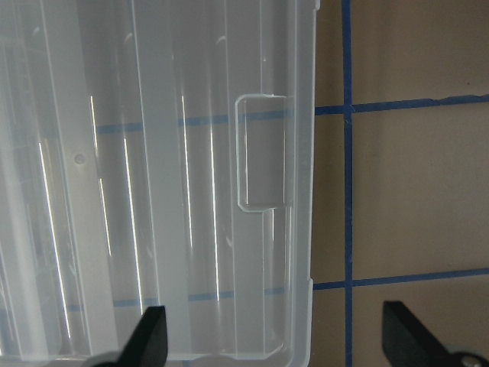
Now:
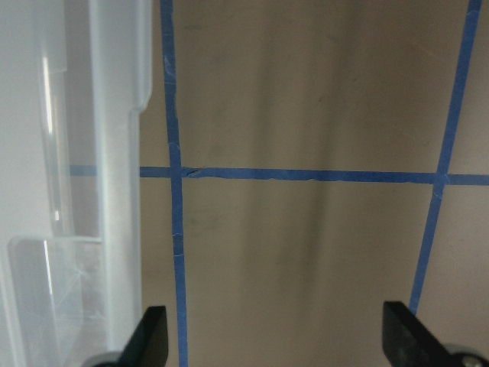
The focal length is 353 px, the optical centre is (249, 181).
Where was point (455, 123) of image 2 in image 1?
[349, 66]
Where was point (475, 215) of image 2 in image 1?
[380, 135]
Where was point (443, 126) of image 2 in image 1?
[341, 69]
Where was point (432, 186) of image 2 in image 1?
[343, 115]
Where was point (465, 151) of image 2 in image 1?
[361, 86]
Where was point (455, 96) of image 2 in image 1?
[345, 47]
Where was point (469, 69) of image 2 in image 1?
[351, 27]
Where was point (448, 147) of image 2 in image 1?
[348, 84]
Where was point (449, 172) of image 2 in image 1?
[353, 103]
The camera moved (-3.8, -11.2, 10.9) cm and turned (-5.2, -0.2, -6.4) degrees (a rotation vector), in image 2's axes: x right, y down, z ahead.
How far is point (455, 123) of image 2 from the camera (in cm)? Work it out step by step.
Same point in image 1: (349, 66)
Lens distortion: small
Corrected for the turn = (349, 66) rotated by (5.2, 0.2, 6.4) degrees = (368, 42)
Disparity in x = 368 − 455 = -87 px
Pixels from centre = 368 − 249 = 119 px
Depth = (focal length × move right − pixels from centre × move ahead) / disparity = (353 × (-3.8) − 119 × 10.9) / (-87) = (-1341.4 − 1297.1) / (-87) = -2638.5 / (-87) = 30.3 cm
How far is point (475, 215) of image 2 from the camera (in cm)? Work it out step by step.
Same point in image 1: (380, 135)
Lens distortion: small
Corrected for the turn = (380, 135) rotated by (5.2, 0.2, 6.4) degrees = (389, 117)
Disparity in y = 117 − 215 = -98 px
Pixels from centre = 117 − 181 = -64 px
Depth = (focal length × move down − pixels from centre × move ahead) / disparity = (353 × (-11.2) − (-64) × 10.9) / (-98) = (-3953.6 − (-697.6)) / (-98) = -3256 / (-98) = 33.2 cm
